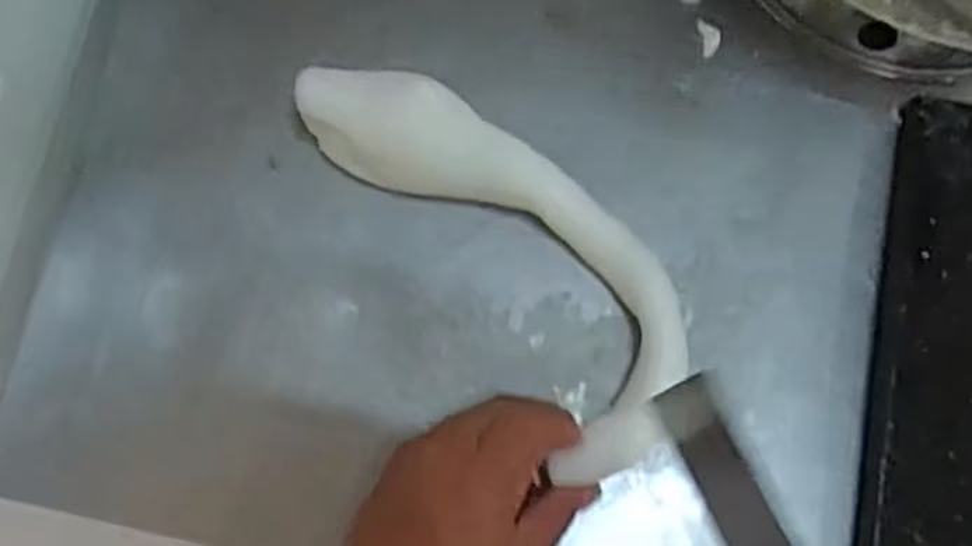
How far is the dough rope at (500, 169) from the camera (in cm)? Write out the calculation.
Endpoints: (343, 68), (624, 470)
Real size ~ 25.4 cm
Apparent size = sqrt((624 - 343)**2 + (470 - 68)**2) = 490 px
Focal length ~ 930 px
Distance from the camera = focal length * real size / apparent size = 930 * 25.4 / 490 = 48.2 cm
